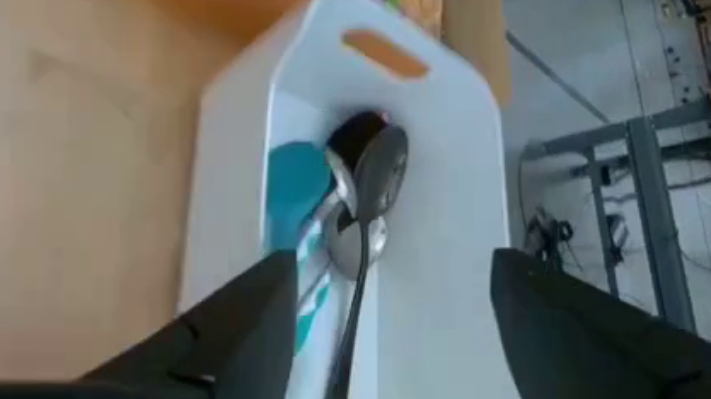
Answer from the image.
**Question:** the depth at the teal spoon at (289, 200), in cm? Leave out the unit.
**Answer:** 22.9

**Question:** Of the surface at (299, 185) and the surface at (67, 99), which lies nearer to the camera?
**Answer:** surface at (67, 99)

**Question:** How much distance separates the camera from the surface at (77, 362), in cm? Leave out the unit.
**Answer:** 18.8

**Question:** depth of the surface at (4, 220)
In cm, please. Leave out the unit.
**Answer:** 17.7

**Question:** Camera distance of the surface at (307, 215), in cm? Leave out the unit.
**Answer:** 22.9

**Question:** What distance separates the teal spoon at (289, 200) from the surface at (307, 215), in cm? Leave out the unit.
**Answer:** 1.0

